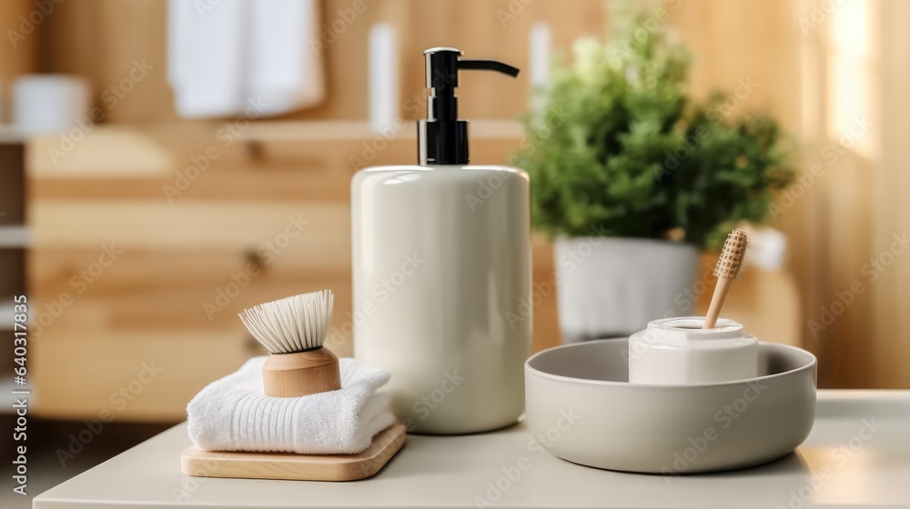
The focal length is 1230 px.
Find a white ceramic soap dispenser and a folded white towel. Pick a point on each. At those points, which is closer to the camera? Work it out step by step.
White ceramic soap dispenser: at (444, 271), depth ≈ 59.4 cm
Folded white towel: at (290, 416), depth ≈ 53.9 cm
Depths: 53.9 < 59.4
Closer: folded white towel
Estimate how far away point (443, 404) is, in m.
0.603
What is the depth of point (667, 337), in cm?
54.2
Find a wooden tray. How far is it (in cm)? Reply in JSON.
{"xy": [295, 462], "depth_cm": 53.2}
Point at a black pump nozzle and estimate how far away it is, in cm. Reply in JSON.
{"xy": [445, 106], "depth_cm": 61.3}
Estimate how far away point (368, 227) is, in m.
0.608
